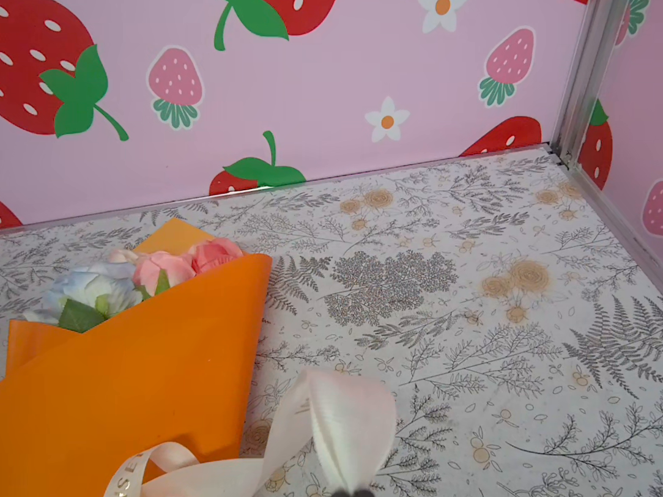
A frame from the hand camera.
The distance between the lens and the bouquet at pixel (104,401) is 35.8 centimeters.
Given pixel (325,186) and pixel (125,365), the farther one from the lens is pixel (325,186).
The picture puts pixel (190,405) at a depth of 35.2 centimeters.
